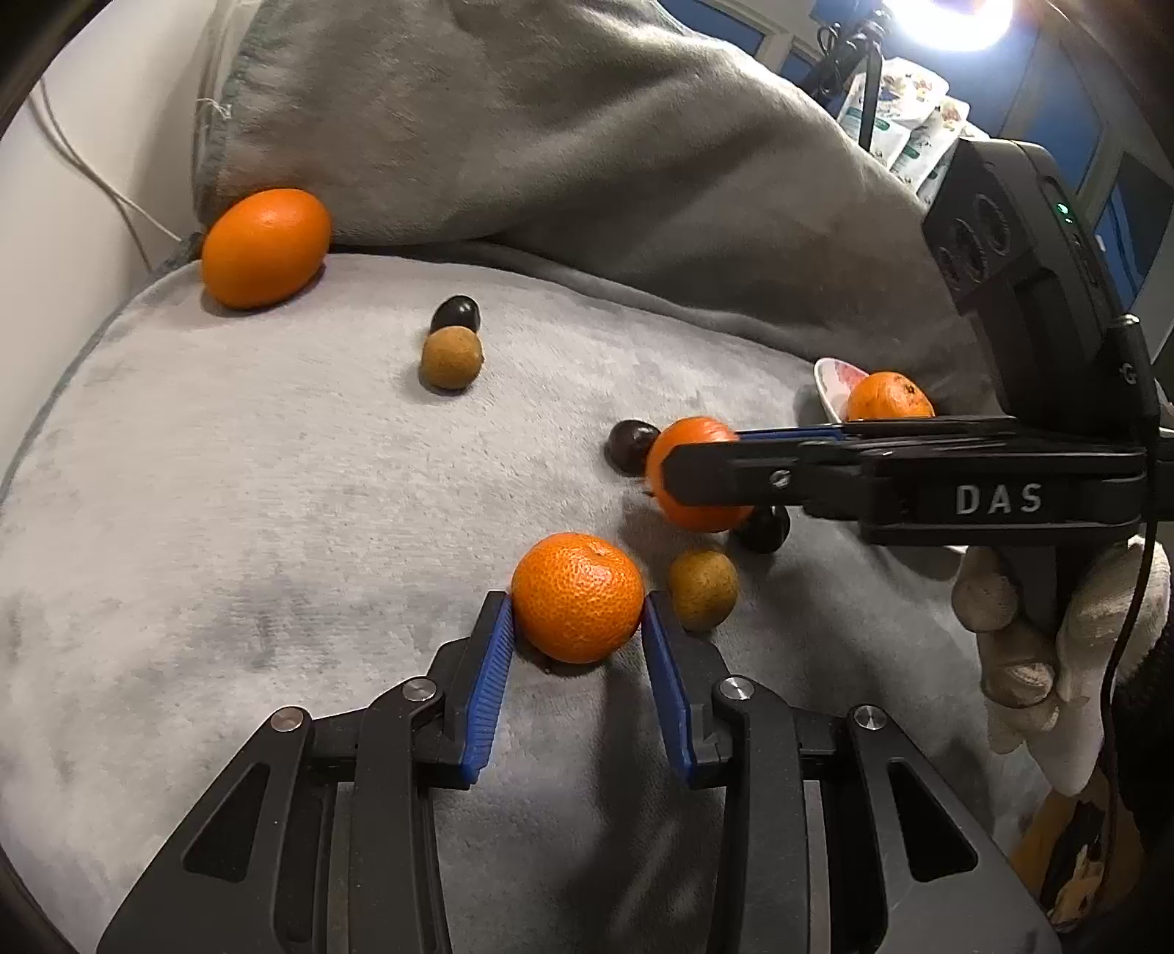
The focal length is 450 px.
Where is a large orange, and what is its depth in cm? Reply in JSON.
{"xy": [577, 591], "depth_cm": 10.9}
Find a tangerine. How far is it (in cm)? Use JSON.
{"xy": [690, 428], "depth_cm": 14.8}
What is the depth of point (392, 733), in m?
0.064
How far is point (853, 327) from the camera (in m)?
0.345
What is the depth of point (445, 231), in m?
0.233
